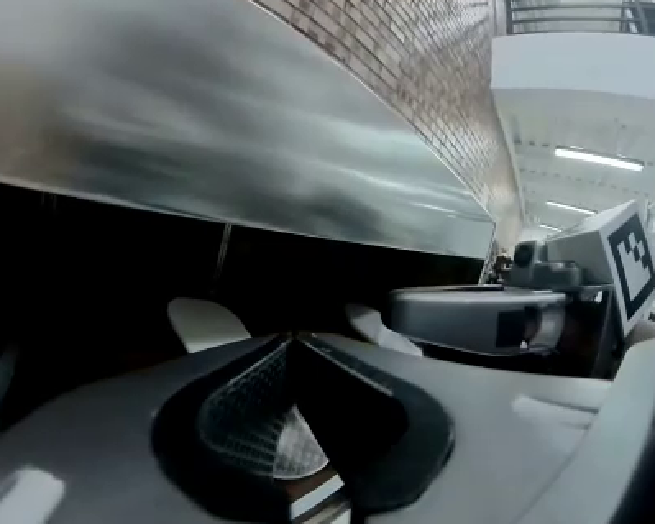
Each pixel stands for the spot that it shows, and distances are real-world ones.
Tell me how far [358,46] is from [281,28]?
2.997 ft

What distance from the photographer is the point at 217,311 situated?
399mm

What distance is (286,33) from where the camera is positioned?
0.229 ft

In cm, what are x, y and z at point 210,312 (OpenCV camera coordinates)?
(-18.8, 8.9, 38.2)

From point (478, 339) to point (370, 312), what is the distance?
0.471 meters

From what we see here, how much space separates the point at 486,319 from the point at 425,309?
3.3 cm

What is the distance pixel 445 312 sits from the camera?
0.129 metres

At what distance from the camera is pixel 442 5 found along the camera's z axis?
963 millimetres

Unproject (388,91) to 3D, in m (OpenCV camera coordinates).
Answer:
(0.269, -0.676, 0.859)

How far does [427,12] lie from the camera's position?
884 mm

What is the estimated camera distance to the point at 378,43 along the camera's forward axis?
73.9 cm

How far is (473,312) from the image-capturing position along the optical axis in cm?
12.5

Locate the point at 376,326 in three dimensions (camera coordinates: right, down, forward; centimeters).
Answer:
(10.6, 13.8, 54.0)

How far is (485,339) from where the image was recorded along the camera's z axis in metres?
0.125

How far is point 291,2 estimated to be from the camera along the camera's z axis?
0.467 metres
